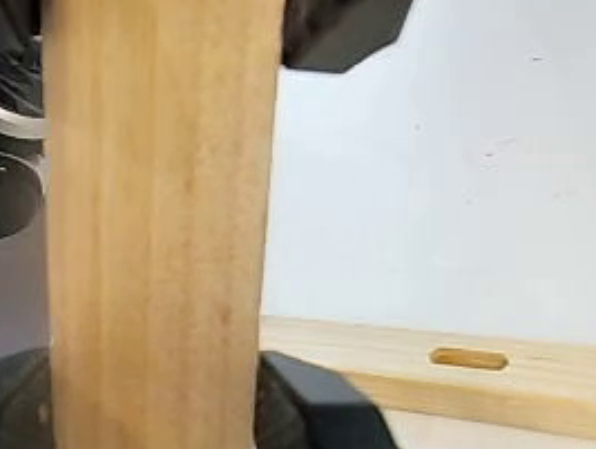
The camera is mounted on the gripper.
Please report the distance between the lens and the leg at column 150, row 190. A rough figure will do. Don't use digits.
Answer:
Nine centimetres.
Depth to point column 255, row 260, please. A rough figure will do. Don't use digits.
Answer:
Nine centimetres.
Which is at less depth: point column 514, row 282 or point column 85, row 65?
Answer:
Point column 85, row 65.
